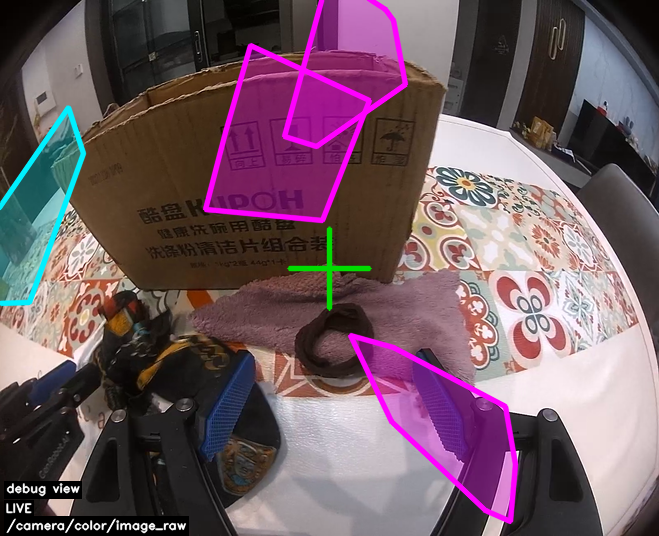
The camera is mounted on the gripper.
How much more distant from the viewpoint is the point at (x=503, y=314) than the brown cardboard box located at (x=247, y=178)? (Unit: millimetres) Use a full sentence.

Depth-wise, the point at (x=503, y=314) exceeds the brown cardboard box located at (x=247, y=178) by 77 mm.

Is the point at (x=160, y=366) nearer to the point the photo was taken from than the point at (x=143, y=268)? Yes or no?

yes

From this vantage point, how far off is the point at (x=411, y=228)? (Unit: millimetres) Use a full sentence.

Along the camera's viewing axis, the point at (x=411, y=228) is 143 mm out.

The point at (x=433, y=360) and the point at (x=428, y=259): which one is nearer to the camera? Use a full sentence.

Of the point at (x=428, y=259) and the point at (x=433, y=360), the one nearer the lens is the point at (x=433, y=360).

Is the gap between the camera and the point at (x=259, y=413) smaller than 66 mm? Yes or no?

no

